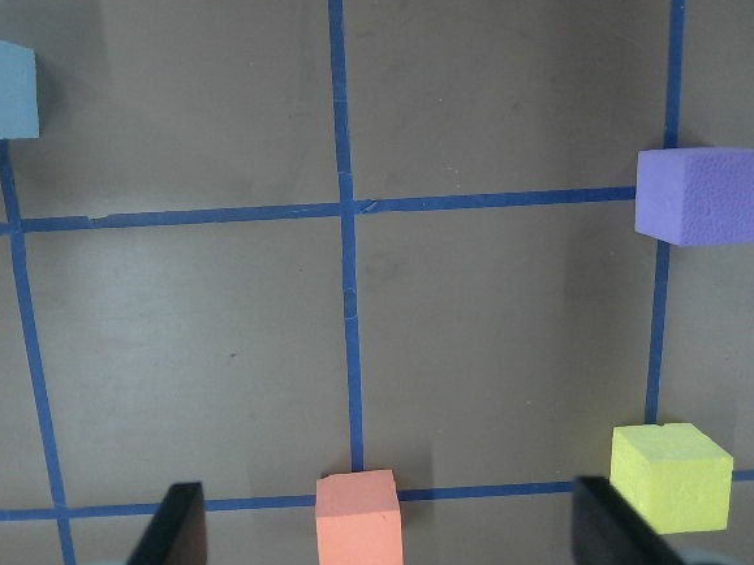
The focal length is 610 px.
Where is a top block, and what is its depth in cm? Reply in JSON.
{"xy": [694, 193], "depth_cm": 37.9}
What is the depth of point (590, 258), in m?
0.45
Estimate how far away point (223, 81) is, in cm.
42.3
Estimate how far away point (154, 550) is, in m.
0.12
